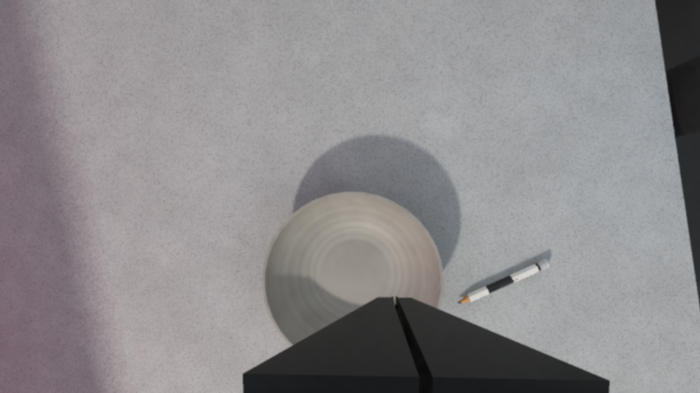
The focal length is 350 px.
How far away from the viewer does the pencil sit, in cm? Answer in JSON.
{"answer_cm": 39.8}
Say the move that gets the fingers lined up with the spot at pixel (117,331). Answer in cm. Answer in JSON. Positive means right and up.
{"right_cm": -31.4, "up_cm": -11.8}
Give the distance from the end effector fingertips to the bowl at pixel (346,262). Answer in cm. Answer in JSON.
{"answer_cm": 26.0}
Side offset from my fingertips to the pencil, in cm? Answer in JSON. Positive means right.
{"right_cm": 14.1}
